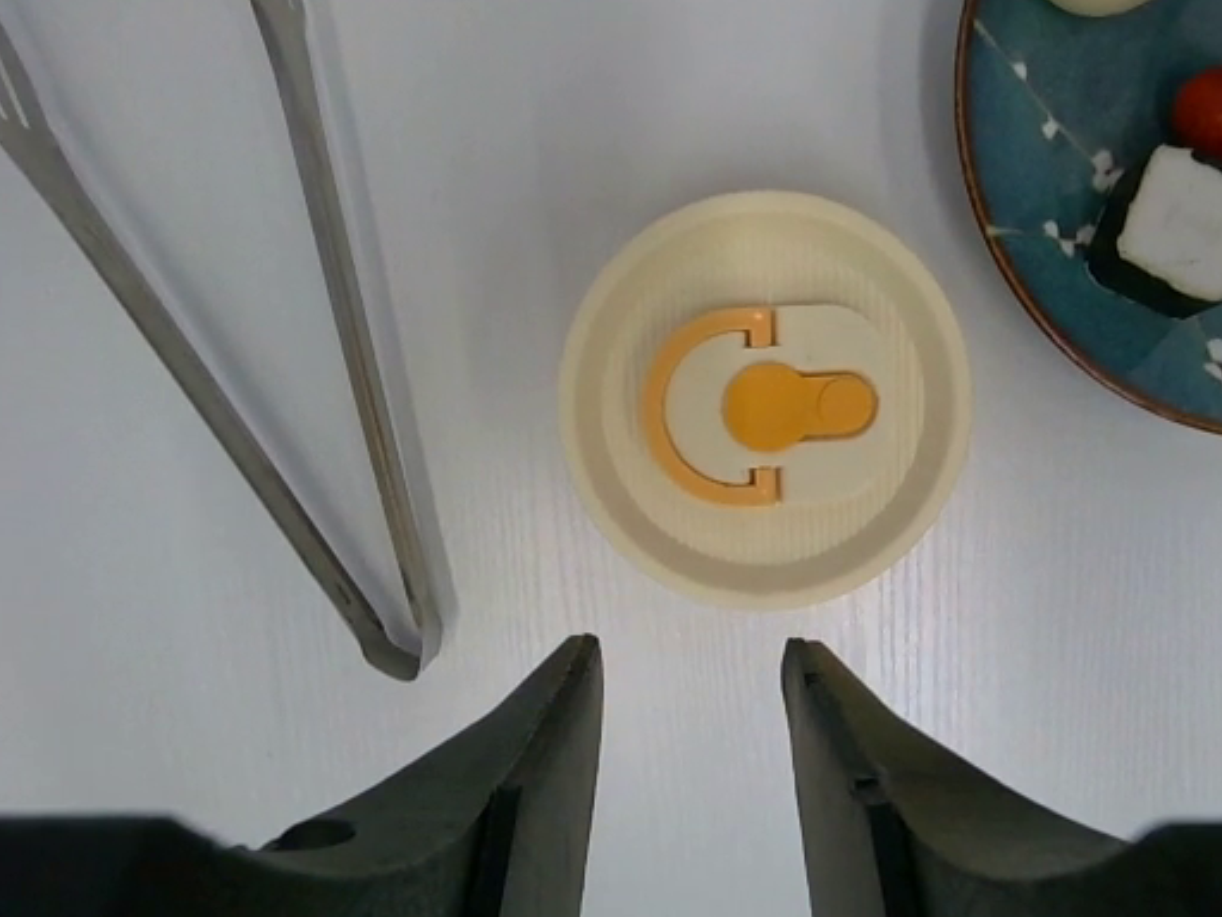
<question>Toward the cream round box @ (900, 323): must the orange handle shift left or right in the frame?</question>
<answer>Right</answer>
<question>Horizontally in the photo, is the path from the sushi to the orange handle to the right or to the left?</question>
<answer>Left</answer>
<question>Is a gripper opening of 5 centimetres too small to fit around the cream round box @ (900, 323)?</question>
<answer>Yes</answer>
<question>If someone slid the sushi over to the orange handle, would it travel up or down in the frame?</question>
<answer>Down</answer>
